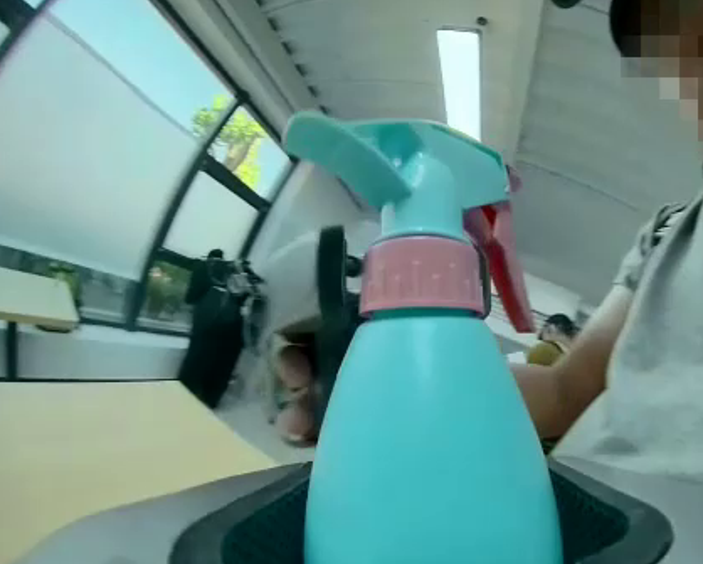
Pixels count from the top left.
Could you figure out which of the spot at pixel (211, 204) and the spot at pixel (559, 130) is farther away?
Options: the spot at pixel (211, 204) | the spot at pixel (559, 130)
Answer: the spot at pixel (211, 204)
Could you figure out which of the spot at pixel (528, 194) and the spot at pixel (535, 244) is farther away?
Options: the spot at pixel (528, 194) | the spot at pixel (535, 244)
Answer: the spot at pixel (535, 244)
I'd like the distance from the camera to the spot at pixel (241, 221).
Options: 4.0 m | 1.8 m | 5.8 m | 2.7 m
Answer: 2.7 m
How far is the spot at pixel (222, 197) from where the picture was taken?
Options: 3.9 m | 1.0 m | 1.5 m | 2.4 m
Answer: 2.4 m
How far do you reckon the spot at pixel (528, 194) is from the spot at pixel (535, 244)?
Options: 4.4 m | 2.5 m | 0.9 m | 1.5 m
Answer: 0.9 m
